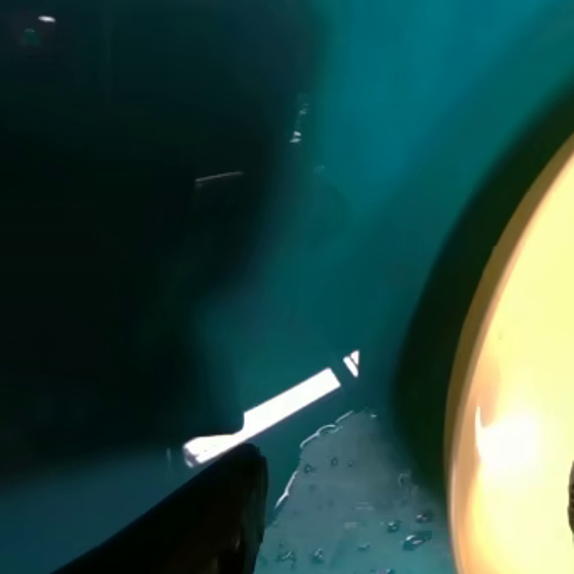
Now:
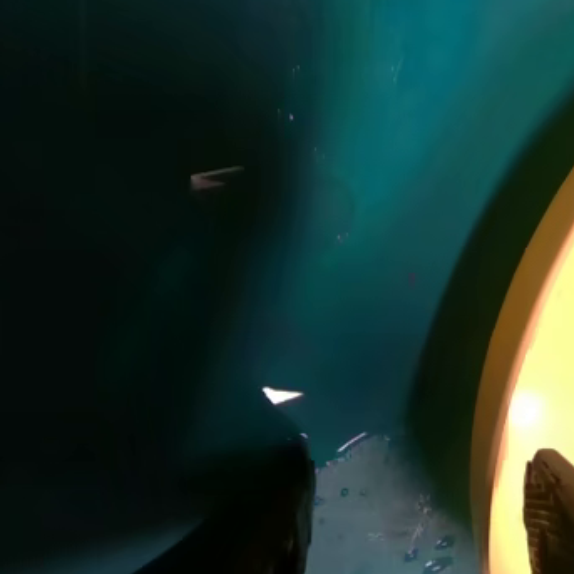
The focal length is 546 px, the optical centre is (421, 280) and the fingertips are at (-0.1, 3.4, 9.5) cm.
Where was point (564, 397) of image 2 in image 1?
[529, 383]
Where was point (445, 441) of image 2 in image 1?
[422, 420]
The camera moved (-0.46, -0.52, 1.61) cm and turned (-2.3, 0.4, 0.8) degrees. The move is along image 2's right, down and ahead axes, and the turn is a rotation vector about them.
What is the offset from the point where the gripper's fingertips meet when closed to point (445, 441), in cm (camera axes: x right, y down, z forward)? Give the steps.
Match in image 1: (422, 420)
Lens distortion: small
Corrected for the turn = (422, 420) rotated by (2.3, -0.4, -0.8) degrees = (420, 397)
Disparity in y = 397 − 441 = -44 px
Pixels from centre = 397 − 280 = 117 px
Depth = (focal length × move down − pixels from centre × move ahead) ÷ disparity = (546 × (-0.52) − 117 × 1.61) ÷ (-44) = (-283.92 − 188.37) ÷ (-44) = -472.29 ÷ (-44) = 10.7 cm
Right of the camera = (x − centre x) × depth ÷ focal length = (445 − 421) × 10.7 ÷ 546 = 0.5 cm
Down from the camera = (y − centre y) × depth ÷ focal length = (441 − 280) × 10.7 ÷ 546 = 3.2 cm
Offset = (right, down, depth) − fingertips = (0.5, 3.2, 10.7) − (-0.1, 3.4, 9.5) = (0.6, -0.2, 1.2) cm
Between the fingers? maybe
